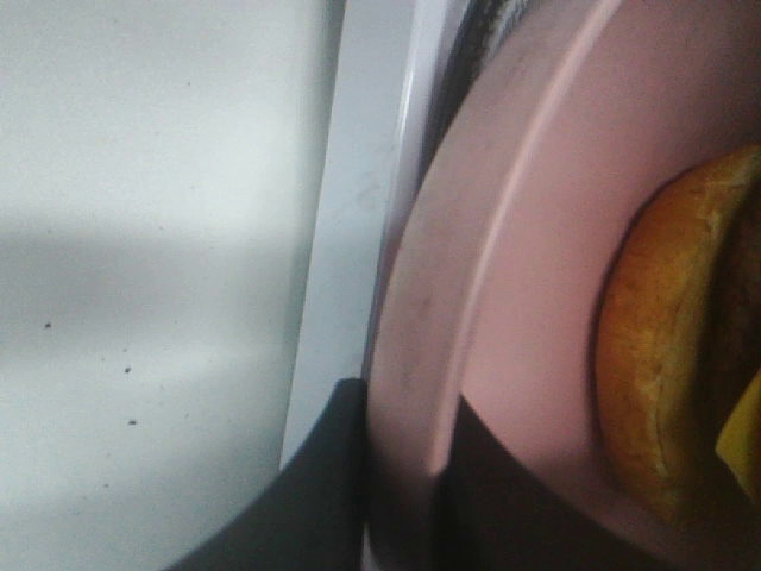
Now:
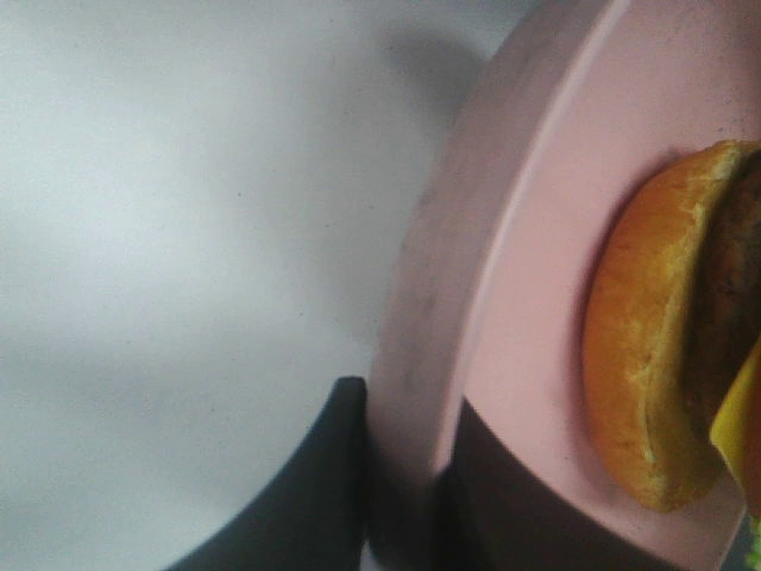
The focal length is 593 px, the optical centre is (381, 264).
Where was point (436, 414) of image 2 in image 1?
moved
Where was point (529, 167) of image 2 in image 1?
moved
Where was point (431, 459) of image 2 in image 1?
moved
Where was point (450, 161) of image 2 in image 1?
moved
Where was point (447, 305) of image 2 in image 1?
moved
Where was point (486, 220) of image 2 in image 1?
moved
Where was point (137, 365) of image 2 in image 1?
out of view
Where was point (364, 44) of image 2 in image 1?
out of view
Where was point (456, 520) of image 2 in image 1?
on the gripper
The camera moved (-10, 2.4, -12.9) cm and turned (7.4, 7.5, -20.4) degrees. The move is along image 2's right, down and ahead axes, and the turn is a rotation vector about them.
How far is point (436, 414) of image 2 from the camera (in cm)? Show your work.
Same point in image 1: it moved, so can't triangulate
Depth ≈ 7.9 cm
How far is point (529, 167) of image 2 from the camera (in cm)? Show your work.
Same point in image 1: it moved, so can't triangulate
Depth ≈ 7.8 cm
